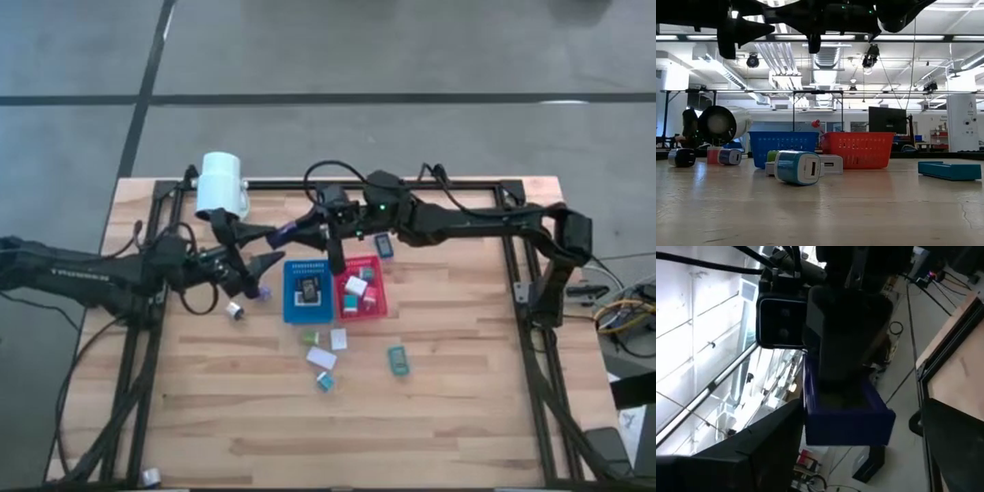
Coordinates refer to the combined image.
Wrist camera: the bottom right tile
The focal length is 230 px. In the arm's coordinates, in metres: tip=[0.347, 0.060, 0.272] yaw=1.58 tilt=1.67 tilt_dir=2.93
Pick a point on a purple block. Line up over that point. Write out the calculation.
Purple block: at (848, 411)
Spot straight below the gripper: (864, 406)
Gap right in the picture ≈ -0.001 m
Gap up in the picture ≈ -0.014 m
Picture right, in the arm's axes = (cos(yaw), sin(yaw)) = (cos(1.58), sin(1.58)) = (-0.009, 1.000)
Picture up, in the arm's axes = (-sin(yaw), cos(yaw)) = (-1.000, -0.009)
Move = gap right · picture right + gap up · picture up = -0.001 · (-0.009, 1.000) + (-0.014) · (-1.000, -0.009) = (0.014, -0.001) m
Target = tip + move = (0.347, 0.060) + (0.014, -0.001) = (0.361, 0.059) m
Distance to move = √(0.014² + (-0.001)²) = 0.014 m
Lined up already (within 0.02 m)? 0.014 < 0.02, so yes
